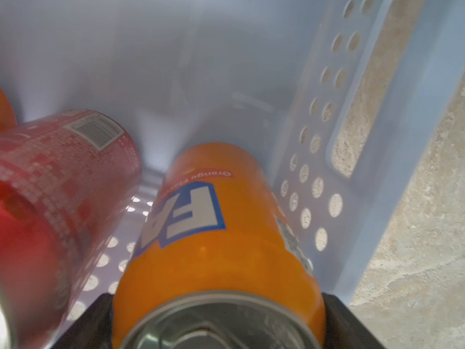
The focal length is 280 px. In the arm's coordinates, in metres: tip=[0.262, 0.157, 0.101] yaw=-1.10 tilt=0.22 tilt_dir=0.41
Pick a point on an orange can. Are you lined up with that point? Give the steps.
Orange can: at (218, 228)
Where the gripper would land: (216, 194)
Error right in the picture ≈ 0.000 m
Error up in the picture ≈ 0.029 m (measured in the arm's xy plane; from this camera angle, the point appears below the landing spot)
Picture right, in the arm's axes = (cos(yaw), sin(yaw)) = (cos(-1.10), sin(-1.10)) = (0.454, -0.891)
Picture up, in the arm's axes = (-sin(yaw), cos(yaw)) = (0.891, 0.454)
Move = error right × picture right + error up × picture up = 0.000 × (0.454, -0.891) + 0.029 × (0.891, 0.454) = (0.026, 0.013) m
New position = tip + move = (0.262, 0.157) + (0.026, 0.013) = (0.288, 0.170) m
Distance to move = √(0.026² + 0.013²) = 0.029 m
Lined up (within 0.02 m)? 0.029 ≥ 0.02, so no
